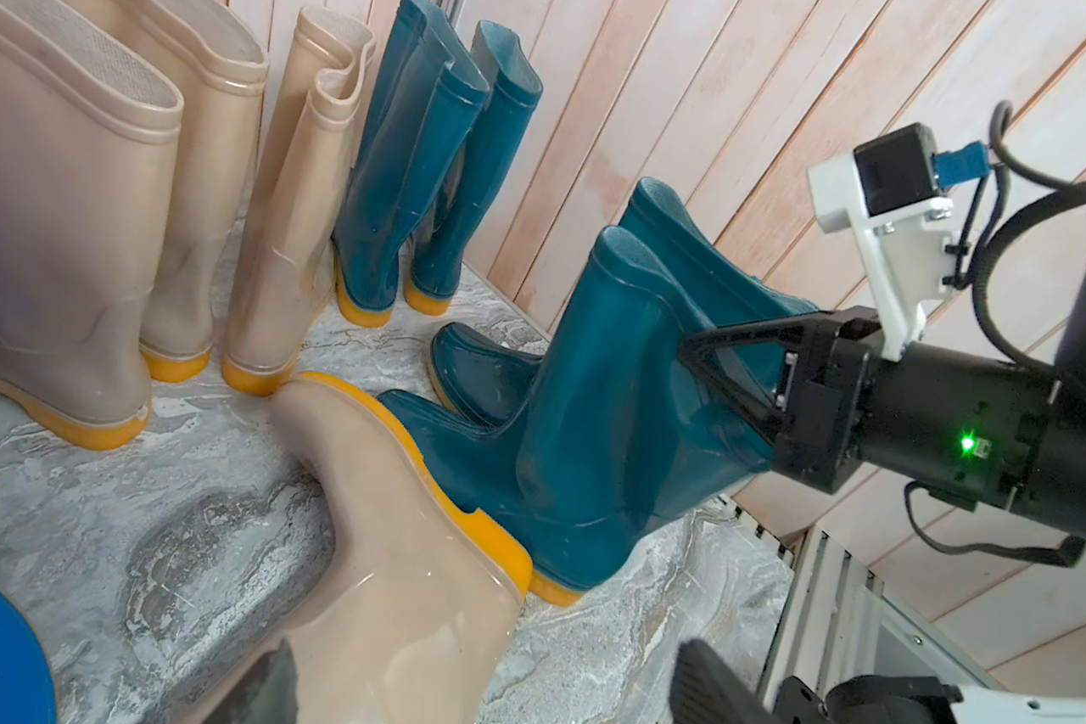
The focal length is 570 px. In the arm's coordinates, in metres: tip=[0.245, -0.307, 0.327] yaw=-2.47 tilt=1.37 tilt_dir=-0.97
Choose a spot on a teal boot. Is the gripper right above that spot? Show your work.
Teal boot: pixel (601, 403)
Spot straight below the gripper: below the picture
Offset right in the picture ≈ 0.126 m
Offset up in the picture ≈ 0.222 m
Picture right, in the arm's axes = (cos(yaw), sin(yaw)) = (cos(-2.47), sin(-2.47)) = (-0.783, -0.622)
Picture up, in the arm's axes = (-sin(yaw), cos(yaw)) = (0.622, -0.783)
Move = offset right × picture right + offset up × picture up = 0.126 × (-0.783, -0.622) + 0.222 × (0.622, -0.783) = (0.039, -0.252) m
Target = tip + move = (0.245, -0.307) + (0.039, -0.252) = (0.284, -0.559) m
Length of the move = √(0.039² + (-0.252)²) = 0.255 m
Lined up (within 0.02 m)? 0.255 ≥ 0.02, so no
